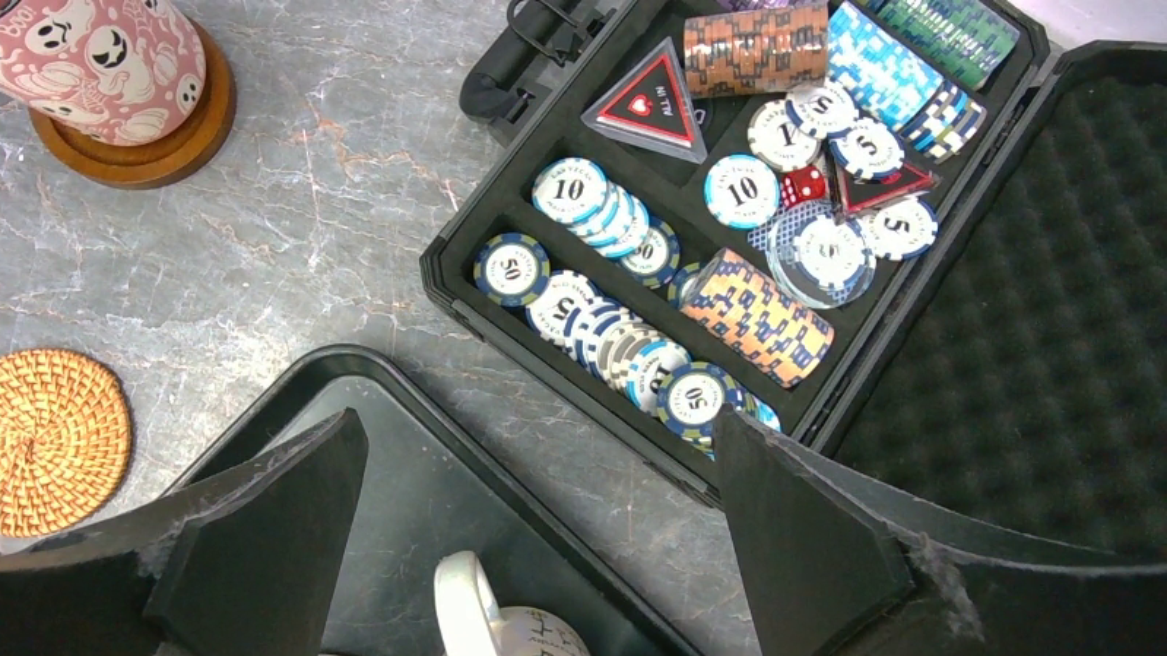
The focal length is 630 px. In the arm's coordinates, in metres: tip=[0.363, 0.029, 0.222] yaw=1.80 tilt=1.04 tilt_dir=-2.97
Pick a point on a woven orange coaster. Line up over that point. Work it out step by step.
Woven orange coaster: pixel (34, 427)
Where the gripper would land: (507, 436)
Offset right in the image ≈ -0.253 m
Offset up in the image ≈ 0.005 m
Image right, in the arm's axes = (cos(yaw), sin(yaw)) = (cos(1.80), sin(1.80)) = (-0.227, 0.974)
Image up, in the arm's axes = (-sin(yaw), cos(yaw)) = (-0.974, -0.227)
Move = offset right × image right + offset up × image up = -0.253 × (-0.227, 0.974) + 0.005 × (-0.974, -0.227) = (0.053, -0.248) m
Goal = tip + move = (0.363, 0.029) + (0.053, -0.248) = (0.416, -0.219) m
Distance to move = √(0.053² + (-0.248)²) = 0.254 m
Lined up to begin with (within 0.02 m)? 0.254 ≥ 0.02, so no
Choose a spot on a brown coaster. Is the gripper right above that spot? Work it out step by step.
Brown coaster: pixel (145, 167)
Where the gripper would land: (507, 436)
Offset right in the image ≈ -0.204 m
Offset up in the image ≈ 0.148 m
Image right, in the arm's axes = (cos(yaw), sin(yaw)) = (cos(1.80), sin(1.80)) = (-0.227, 0.974)
Image up, in the arm's axes = (-sin(yaw), cos(yaw)) = (-0.974, -0.227)
Move = offset right × image right + offset up × image up = -0.204 × (-0.227, 0.974) + 0.148 × (-0.974, -0.227) = (-0.098, -0.232) m
Goal = tip + move = (0.363, 0.029) + (-0.098, -0.232) = (0.265, -0.203) m
Distance to move = √((-0.098)² + (-0.232)²) = 0.252 m
Lined up (within 0.02 m)? 0.252 ≥ 0.02, so no
